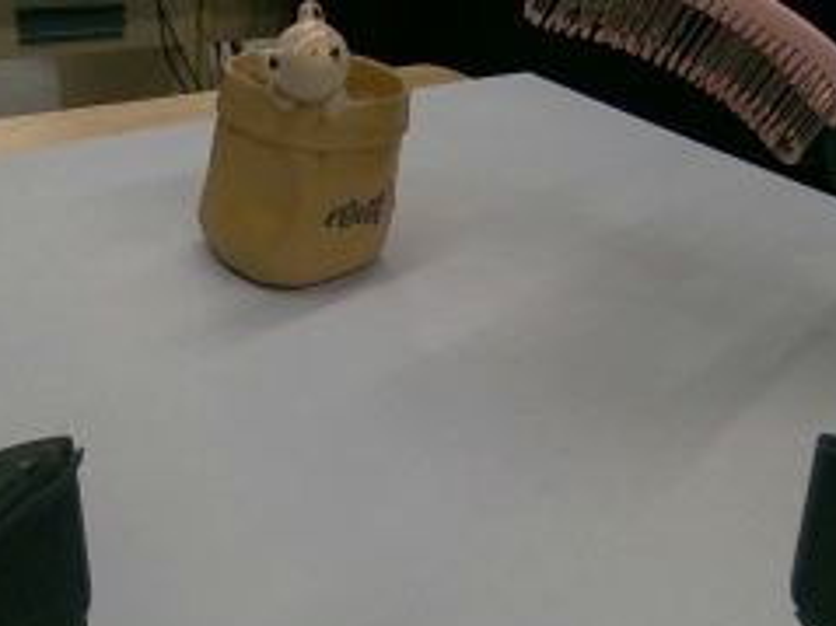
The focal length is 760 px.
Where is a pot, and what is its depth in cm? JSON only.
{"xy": [306, 173], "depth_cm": 28.6}
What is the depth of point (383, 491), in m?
0.235
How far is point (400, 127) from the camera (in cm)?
30.6
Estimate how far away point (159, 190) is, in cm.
37.6
